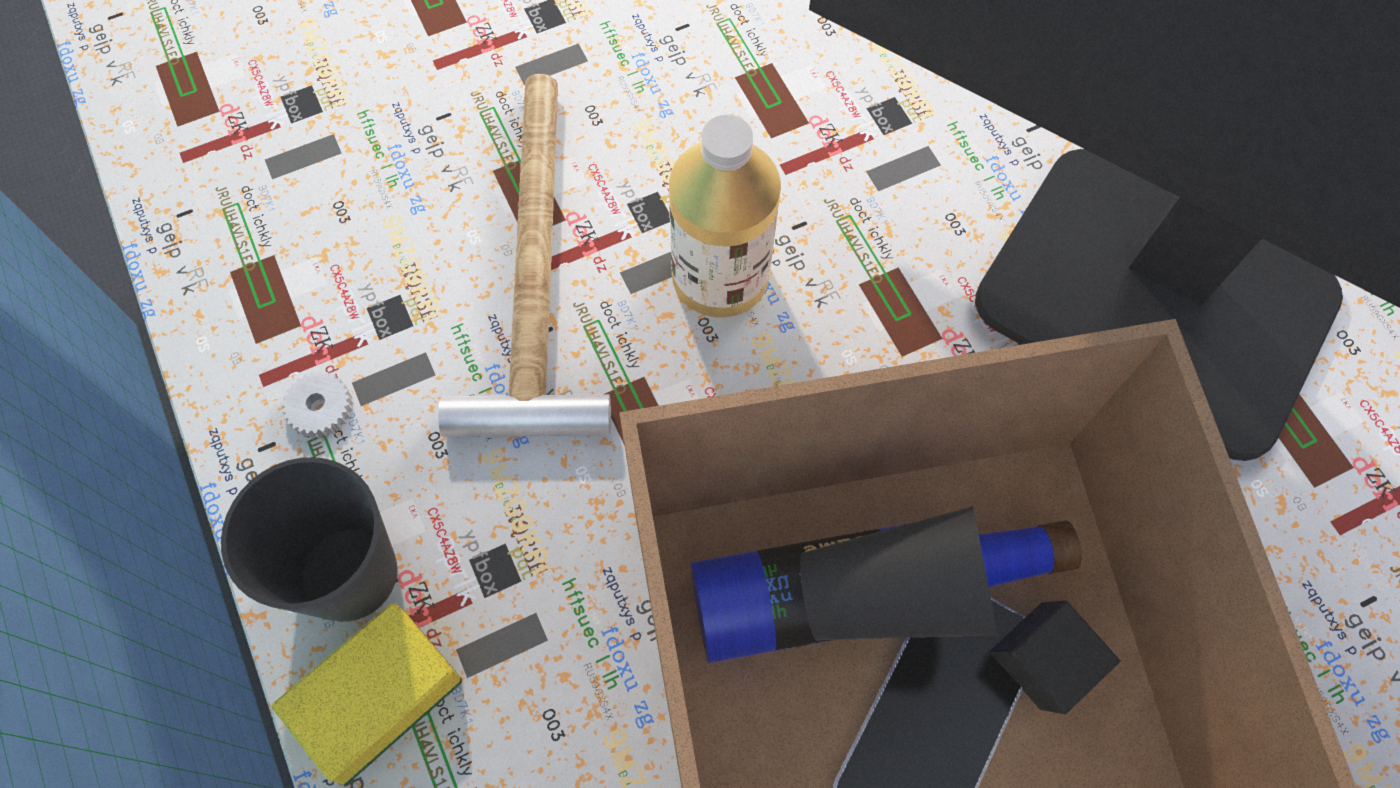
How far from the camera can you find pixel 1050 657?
0.651 meters

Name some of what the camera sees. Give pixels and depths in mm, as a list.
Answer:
- hammer (530, 306): 768 mm
- gear (312, 393): 758 mm

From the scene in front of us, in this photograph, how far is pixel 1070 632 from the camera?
655mm

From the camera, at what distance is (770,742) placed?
681mm

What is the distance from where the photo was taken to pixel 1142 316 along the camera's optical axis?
2.580 feet

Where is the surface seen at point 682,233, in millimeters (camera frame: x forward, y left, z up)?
(713, 11, 101)

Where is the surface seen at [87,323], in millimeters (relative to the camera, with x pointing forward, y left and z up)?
(1544, 831, 96)

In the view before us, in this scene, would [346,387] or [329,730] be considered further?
[346,387]

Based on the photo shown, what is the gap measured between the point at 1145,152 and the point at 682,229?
11.21 inches

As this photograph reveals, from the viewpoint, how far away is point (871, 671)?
0.698 meters

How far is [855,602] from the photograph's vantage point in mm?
598

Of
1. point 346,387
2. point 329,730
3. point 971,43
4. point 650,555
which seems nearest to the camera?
point 650,555

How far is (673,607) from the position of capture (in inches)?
28.05

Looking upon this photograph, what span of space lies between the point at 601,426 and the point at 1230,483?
14.65 inches

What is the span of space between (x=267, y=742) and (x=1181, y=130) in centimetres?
137.4

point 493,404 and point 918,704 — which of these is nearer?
point 918,704

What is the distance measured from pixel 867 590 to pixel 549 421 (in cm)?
24.9

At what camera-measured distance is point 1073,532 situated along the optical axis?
2.243 ft
